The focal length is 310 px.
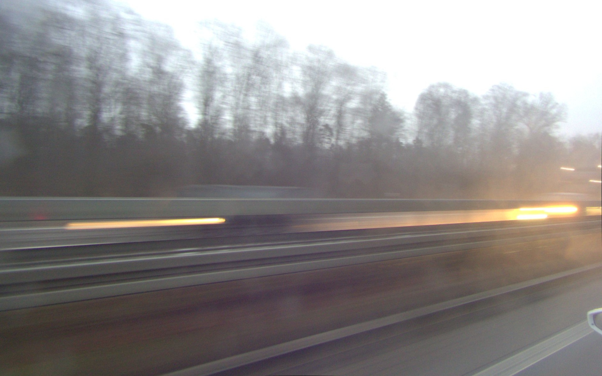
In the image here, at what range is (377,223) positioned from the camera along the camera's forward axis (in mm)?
5376

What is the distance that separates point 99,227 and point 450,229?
5.23 meters

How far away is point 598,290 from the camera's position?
4838 mm

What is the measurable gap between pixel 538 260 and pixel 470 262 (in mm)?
1340

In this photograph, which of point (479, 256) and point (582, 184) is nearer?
point (479, 256)

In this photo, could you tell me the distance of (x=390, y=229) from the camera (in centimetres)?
501

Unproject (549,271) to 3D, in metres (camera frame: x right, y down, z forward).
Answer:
(4.31, 1.37, 5.41)

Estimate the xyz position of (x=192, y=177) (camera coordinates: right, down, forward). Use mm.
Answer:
(-1139, -127, 3181)

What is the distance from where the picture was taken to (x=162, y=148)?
3198 cm

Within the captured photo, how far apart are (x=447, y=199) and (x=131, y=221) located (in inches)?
193

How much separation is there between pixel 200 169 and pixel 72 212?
3558 cm

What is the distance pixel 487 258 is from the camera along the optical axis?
19.2 ft

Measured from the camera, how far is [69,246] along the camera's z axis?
3.15 metres

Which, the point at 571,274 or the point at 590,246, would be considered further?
the point at 590,246

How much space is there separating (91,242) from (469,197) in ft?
19.5

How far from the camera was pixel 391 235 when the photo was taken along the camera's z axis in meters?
4.85

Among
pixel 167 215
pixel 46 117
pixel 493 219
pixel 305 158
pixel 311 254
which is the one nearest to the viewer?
pixel 167 215

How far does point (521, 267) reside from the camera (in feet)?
17.5

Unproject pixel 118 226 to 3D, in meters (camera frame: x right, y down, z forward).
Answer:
(-1.72, 0.33, 2.86)

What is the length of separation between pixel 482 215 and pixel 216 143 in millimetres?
35267

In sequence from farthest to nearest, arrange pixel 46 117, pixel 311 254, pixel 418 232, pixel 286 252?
pixel 46 117 > pixel 418 232 > pixel 311 254 > pixel 286 252

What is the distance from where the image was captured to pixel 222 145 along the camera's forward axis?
38.2 meters
